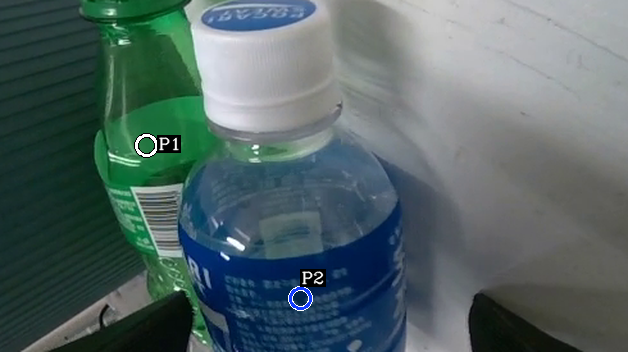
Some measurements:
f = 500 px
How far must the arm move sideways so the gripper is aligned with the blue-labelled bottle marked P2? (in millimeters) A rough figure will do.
5 millimeters to the left.
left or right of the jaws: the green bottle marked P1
Left.
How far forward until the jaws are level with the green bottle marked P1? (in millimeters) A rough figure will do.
About 33 millimeters.
